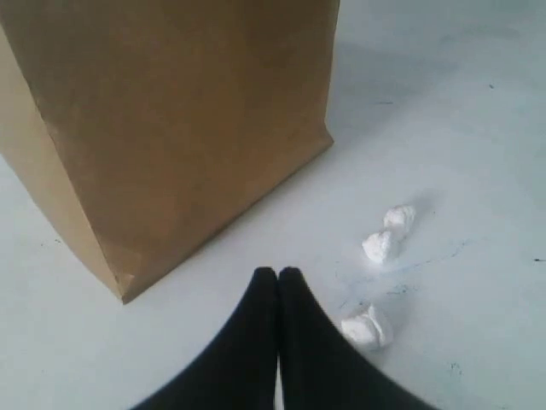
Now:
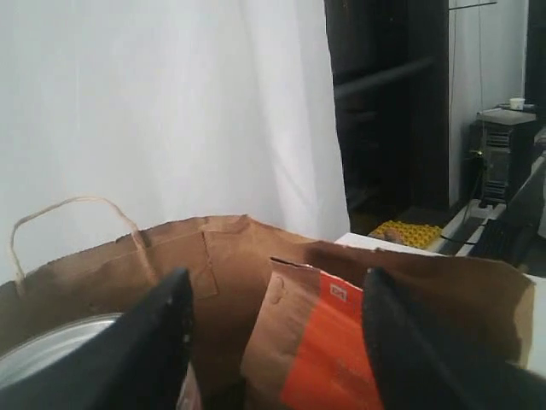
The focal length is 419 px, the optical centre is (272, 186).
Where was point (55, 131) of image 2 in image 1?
out of view
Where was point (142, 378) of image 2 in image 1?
on the gripper
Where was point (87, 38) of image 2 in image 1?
out of view
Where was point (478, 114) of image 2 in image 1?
out of view
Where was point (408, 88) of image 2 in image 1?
out of view
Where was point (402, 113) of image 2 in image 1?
out of view
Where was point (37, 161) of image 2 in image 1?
out of view
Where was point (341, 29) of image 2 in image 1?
out of view
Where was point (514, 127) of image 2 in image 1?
out of view
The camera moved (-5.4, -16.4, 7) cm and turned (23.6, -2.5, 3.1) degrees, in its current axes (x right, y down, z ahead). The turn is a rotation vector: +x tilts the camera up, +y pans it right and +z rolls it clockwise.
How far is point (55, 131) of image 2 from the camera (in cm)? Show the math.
In image 1: out of view, so can't triangulate
Depth: about 47.1 cm
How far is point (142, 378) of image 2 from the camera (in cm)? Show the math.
In image 1: it moves with the camera, so can't triangulate
Depth: about 9.0 cm
